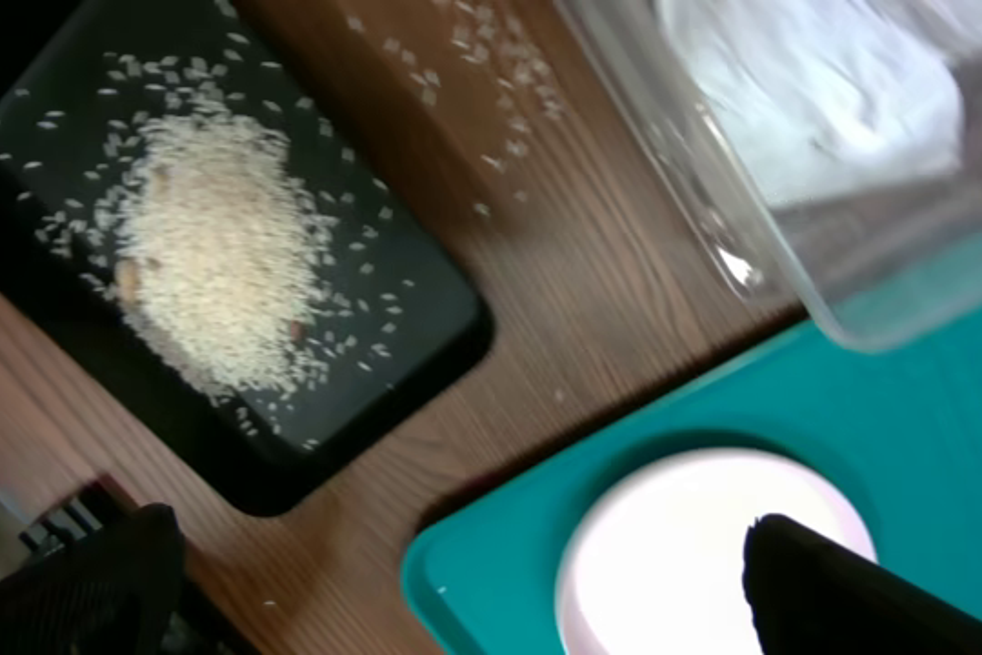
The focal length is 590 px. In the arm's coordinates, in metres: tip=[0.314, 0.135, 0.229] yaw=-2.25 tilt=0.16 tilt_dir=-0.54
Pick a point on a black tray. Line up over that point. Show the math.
Black tray: at (26, 44)
Where the gripper would land: (476, 264)
Gap right in the picture ≈ -0.225 m
Gap up in the picture ≈ 0.108 m
Picture right, in the arm's axes = (cos(yaw), sin(yaw)) = (cos(-2.25), sin(-2.25)) = (-0.628, -0.778)
Picture up, in the arm's axes = (-sin(yaw), cos(yaw)) = (0.778, -0.628)
Move = gap right × picture right + gap up × picture up = -0.225 × (-0.628, -0.778) + 0.108 × (0.778, -0.628) = (0.225, 0.107) m
Goal = tip + move = (0.314, 0.135) + (0.225, 0.107) = (0.539, 0.242) m
Length of the move = √(0.225² + 0.107²) = 0.249 m
Lined up before the move (within 0.02 m)? 0.249 ≥ 0.02, so no
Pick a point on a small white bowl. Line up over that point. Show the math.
Small white bowl: at (650, 594)
Where the gripper would land: (476, 264)
Gap right in the picture ≈ 0.115 m
Gap up in the picture ≈ -0.208 m
Picture right, in the arm's axes = (cos(yaw), sin(yaw)) = (cos(-2.25), sin(-2.25)) = (-0.628, -0.778)
Picture up, in the arm's axes = (-sin(yaw), cos(yaw)) = (0.778, -0.628)
Move = gap right × picture right + gap up × picture up = 0.115 × (-0.628, -0.778) + (-0.208) × (0.778, -0.628) = (-0.234, 0.041) m
Goal = tip + move = (0.314, 0.135) + (-0.234, 0.041) = (0.080, 0.176) m
Length of the move = √((-0.234)² + 0.041²) = 0.238 m
Lined up before the move (within 0.02 m)? 0.238 ≥ 0.02, so no
